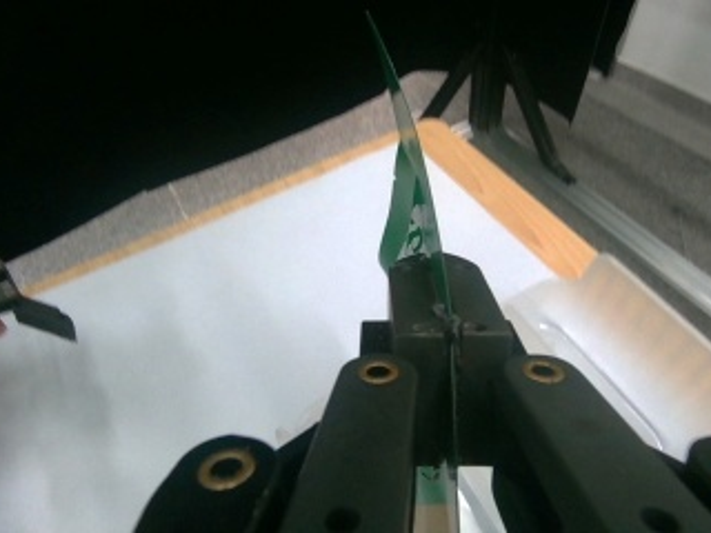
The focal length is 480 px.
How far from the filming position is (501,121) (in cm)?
159.2

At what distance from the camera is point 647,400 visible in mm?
311

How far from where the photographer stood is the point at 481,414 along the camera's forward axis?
7.8cm

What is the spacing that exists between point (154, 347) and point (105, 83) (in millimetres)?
918

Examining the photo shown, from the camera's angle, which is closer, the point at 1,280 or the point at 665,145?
the point at 1,280

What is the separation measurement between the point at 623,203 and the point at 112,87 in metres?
1.350

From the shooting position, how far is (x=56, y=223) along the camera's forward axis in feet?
4.191

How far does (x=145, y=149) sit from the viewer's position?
4.141 feet

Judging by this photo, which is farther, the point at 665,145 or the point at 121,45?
the point at 665,145

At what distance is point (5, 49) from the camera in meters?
0.968

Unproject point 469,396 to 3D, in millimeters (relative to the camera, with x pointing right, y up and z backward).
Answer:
(19, -21, -78)

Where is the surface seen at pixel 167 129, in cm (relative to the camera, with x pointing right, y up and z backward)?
(-47.4, 34.7, -125.7)

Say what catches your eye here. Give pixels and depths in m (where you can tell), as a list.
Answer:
- packet [407,209]
- container [629,343]: 0.313 m

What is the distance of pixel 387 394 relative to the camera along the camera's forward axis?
66 mm

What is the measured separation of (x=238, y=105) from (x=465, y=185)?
3.168 feet

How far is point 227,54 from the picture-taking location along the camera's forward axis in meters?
1.197

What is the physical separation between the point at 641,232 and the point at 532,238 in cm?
100.8

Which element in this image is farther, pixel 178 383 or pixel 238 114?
pixel 238 114
